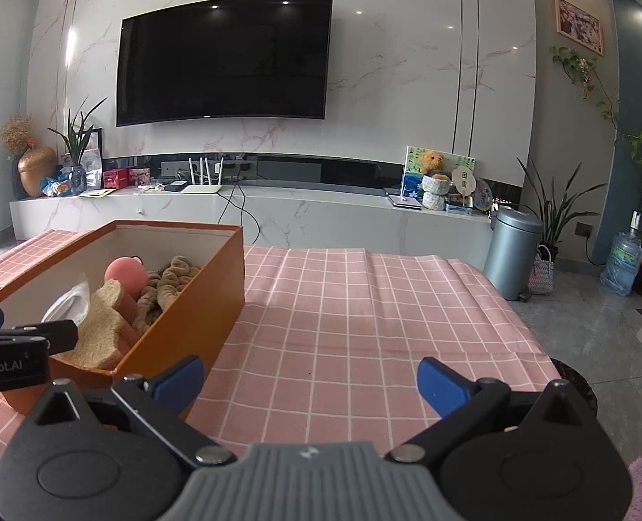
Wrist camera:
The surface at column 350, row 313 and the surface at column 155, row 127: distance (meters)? Approximately 1.812 meters.
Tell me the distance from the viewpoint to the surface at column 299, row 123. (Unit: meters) Approximately 1.657 meters.
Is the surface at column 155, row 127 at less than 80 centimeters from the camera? No.
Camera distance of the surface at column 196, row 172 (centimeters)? Approximately 172.4 centimeters.
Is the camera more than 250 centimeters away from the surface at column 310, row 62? No.
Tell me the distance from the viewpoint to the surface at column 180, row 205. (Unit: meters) Approximately 1.592 meters.
